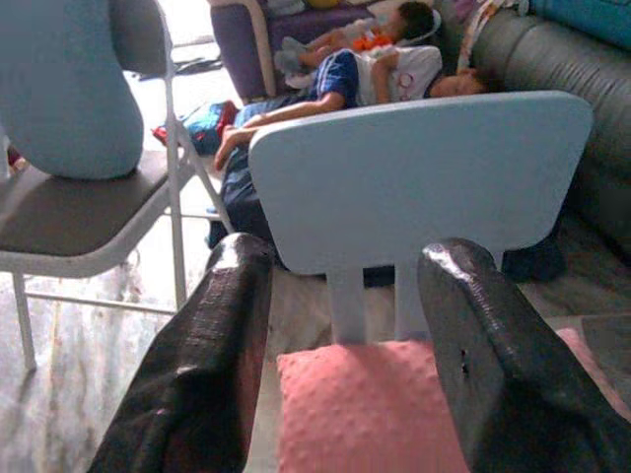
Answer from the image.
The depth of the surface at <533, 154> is 411 millimeters.
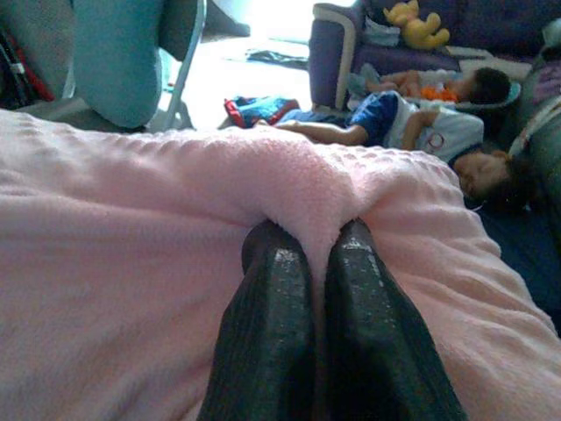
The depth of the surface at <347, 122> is 1073 millimeters.
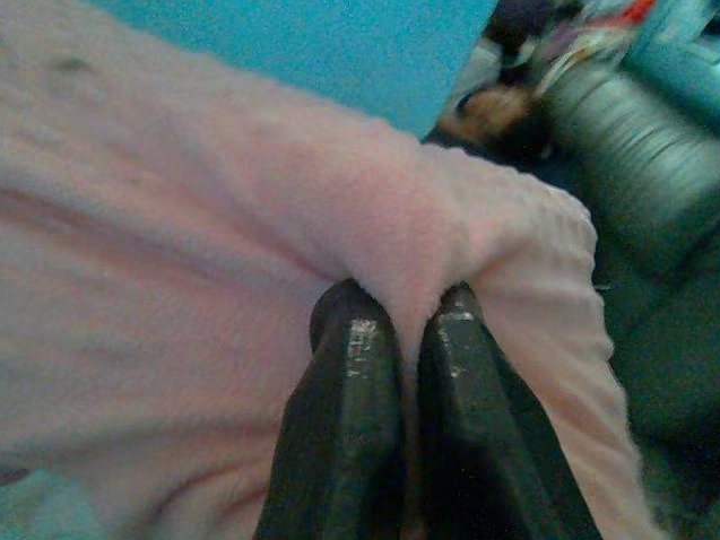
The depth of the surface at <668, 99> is 833 millimeters.
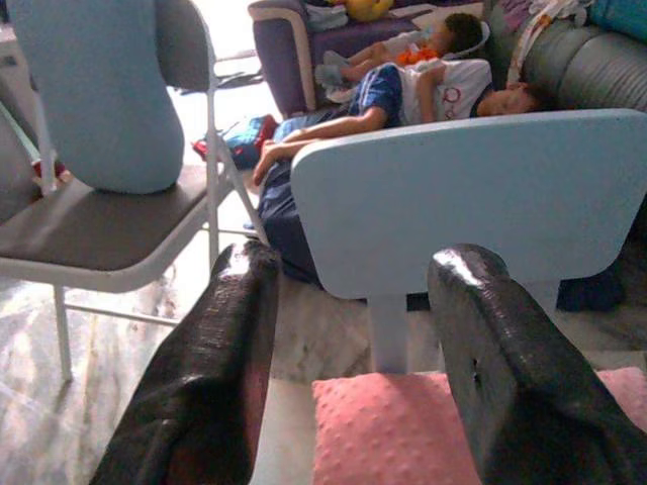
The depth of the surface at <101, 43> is 635 millimeters.
